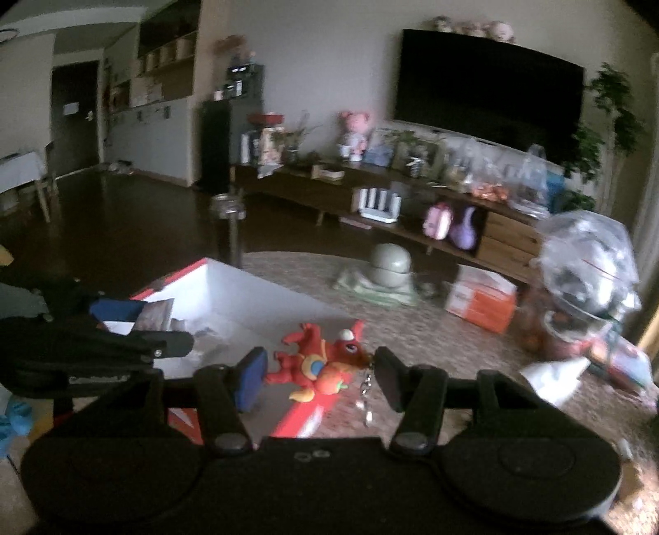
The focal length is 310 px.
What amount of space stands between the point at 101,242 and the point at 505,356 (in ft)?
8.251

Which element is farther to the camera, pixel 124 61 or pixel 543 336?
pixel 124 61

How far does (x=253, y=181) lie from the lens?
2.368 m

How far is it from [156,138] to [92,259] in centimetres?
198.5

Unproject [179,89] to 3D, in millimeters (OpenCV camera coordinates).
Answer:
(-1582, -2113, 2615)

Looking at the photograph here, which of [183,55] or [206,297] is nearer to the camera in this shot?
[206,297]

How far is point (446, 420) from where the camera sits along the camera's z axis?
1.211ft

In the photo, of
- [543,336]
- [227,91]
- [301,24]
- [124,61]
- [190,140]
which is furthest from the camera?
[124,61]

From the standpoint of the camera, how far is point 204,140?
2522 millimetres

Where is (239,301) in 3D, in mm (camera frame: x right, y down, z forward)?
(-133, 32, 479)

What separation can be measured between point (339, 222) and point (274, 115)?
3.580 ft

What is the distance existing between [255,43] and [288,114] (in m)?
0.852

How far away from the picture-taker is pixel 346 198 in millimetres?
1986

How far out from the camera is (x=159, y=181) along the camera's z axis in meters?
3.194

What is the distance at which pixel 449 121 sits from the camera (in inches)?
63.08

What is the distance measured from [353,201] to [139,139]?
311.4 cm

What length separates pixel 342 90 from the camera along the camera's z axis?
197.4cm

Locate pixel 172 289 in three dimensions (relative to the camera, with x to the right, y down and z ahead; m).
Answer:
(-0.229, 0.012, 0.426)

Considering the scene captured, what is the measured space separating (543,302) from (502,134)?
1.465 m

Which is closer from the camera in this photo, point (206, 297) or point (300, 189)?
point (206, 297)

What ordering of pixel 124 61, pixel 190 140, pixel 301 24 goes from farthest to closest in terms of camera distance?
pixel 124 61
pixel 190 140
pixel 301 24

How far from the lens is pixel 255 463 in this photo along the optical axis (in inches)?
1.95

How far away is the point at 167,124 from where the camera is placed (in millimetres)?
2713
